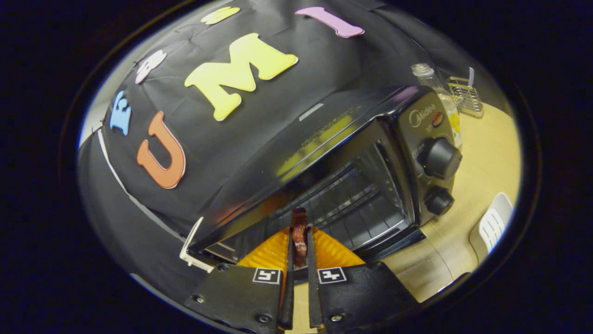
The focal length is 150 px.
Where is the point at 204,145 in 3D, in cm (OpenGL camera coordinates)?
(-31.3, 10.0, -42.5)

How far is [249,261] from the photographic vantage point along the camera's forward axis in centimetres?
7.8

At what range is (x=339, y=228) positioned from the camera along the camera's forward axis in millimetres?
239

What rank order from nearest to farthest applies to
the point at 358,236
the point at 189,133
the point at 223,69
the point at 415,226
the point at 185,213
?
the point at 415,226
the point at 358,236
the point at 223,69
the point at 189,133
the point at 185,213

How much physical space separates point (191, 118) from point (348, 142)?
1.739 ft

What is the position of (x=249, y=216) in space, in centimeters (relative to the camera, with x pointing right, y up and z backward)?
(-3.6, -4.0, -10.6)

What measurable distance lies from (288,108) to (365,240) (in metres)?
0.42

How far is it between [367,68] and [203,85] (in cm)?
56.8

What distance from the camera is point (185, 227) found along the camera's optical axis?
1.850ft

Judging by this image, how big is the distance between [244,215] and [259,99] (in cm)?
41.0

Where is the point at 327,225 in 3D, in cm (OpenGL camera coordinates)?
(6.0, -11.9, -26.5)

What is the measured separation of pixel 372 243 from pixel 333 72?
19.92 inches

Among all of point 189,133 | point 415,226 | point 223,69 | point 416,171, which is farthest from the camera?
point 189,133

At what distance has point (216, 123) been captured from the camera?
40.6cm

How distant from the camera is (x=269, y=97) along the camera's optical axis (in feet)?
1.28

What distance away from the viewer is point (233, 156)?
0.45 meters

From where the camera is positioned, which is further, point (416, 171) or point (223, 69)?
point (223, 69)

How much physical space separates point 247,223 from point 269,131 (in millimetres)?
373

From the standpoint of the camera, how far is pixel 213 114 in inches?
15.55

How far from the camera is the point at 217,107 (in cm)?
38.9

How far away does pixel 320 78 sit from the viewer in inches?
14.34

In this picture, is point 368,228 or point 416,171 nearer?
point 416,171

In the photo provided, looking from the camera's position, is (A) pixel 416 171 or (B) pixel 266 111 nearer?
(A) pixel 416 171
